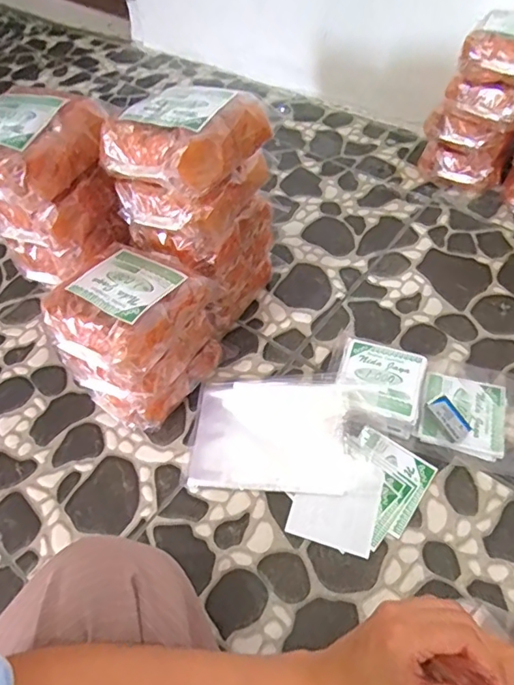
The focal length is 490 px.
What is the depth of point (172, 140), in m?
0.484
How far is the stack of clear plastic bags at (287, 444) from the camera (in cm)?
59.9
